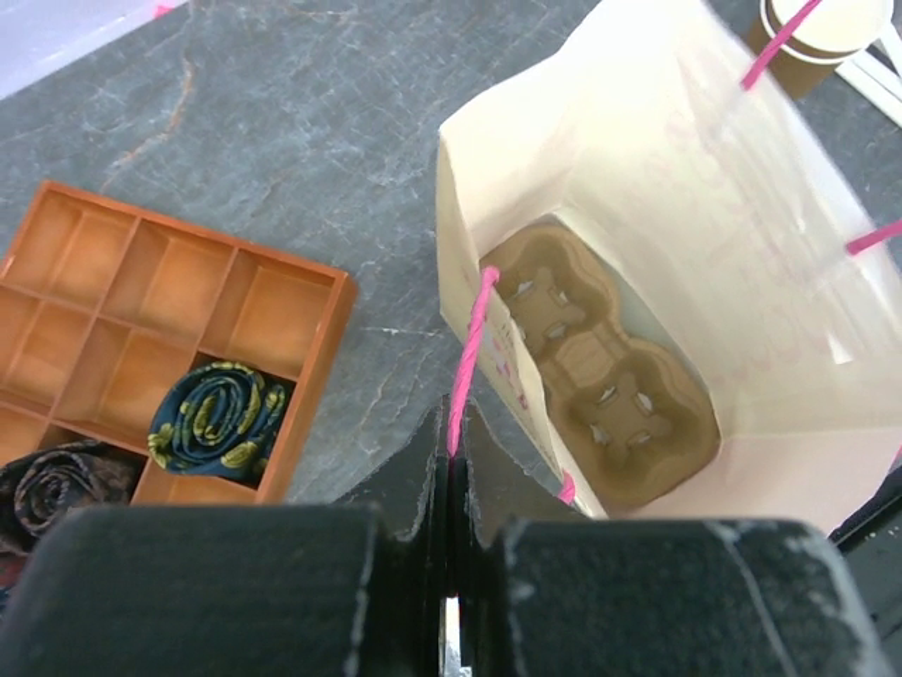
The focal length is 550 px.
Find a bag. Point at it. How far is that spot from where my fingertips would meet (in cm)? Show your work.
Where the fingertips would meet: at (452, 409), depth ~ 14.9 cm
Bag: at (691, 179), depth ~ 27.0 cm
Ahead = object depth - fingertip depth = 27.0 - 14.9 = 12.1 cm
Right of the fingertips ~ 11.6 cm
Down from the fingertips ~ -9.8 cm
Distance = sqrt(ahead**2 + right**2 + down**2) = sqrt(12.1**2 + 11.6**2 + (-9.8)**2) = 19.4 cm
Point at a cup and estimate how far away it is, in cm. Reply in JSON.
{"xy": [840, 28], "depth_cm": 40.1}
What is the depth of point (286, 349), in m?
0.455
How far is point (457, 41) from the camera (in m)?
0.517
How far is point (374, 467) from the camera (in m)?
0.441
